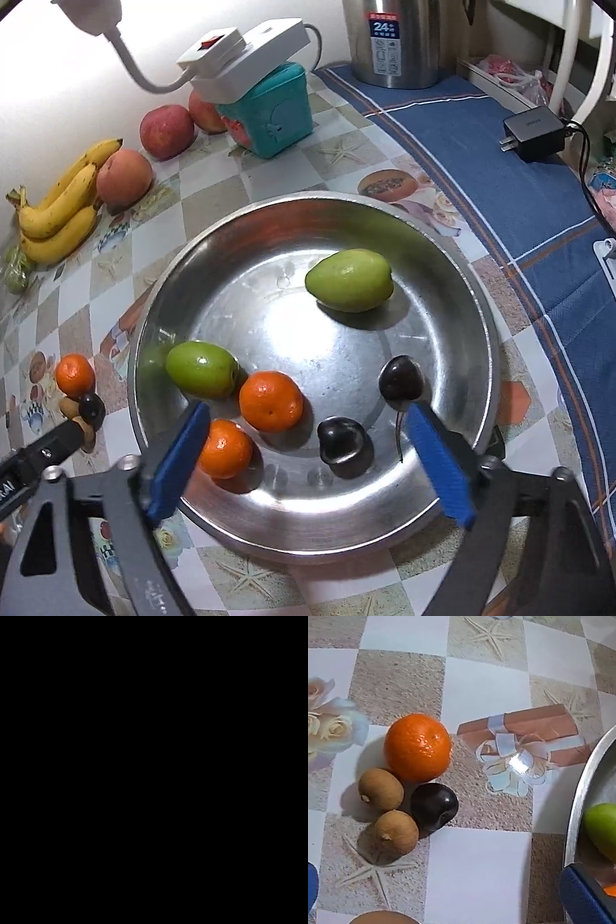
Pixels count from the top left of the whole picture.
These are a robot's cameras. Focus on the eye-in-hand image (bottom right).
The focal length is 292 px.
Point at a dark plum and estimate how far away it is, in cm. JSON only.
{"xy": [434, 805], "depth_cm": 16.2}
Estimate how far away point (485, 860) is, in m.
0.18
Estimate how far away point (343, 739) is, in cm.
18.7
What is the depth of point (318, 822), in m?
0.17
